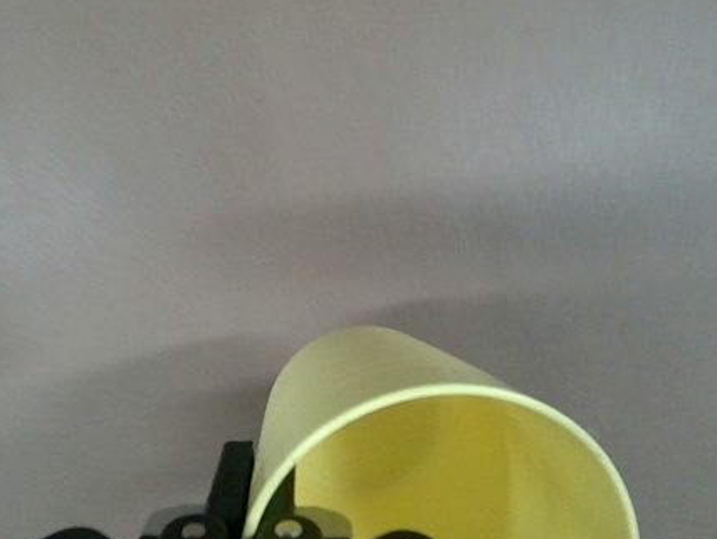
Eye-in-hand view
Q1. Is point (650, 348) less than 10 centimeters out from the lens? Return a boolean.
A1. false

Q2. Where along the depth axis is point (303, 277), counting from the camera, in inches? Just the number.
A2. 10.0

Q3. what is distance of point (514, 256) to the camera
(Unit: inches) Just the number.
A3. 10.7

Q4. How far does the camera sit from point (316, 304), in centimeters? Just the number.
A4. 25.7

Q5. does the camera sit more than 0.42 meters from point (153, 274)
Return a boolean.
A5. false

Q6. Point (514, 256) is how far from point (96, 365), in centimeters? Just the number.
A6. 17.1

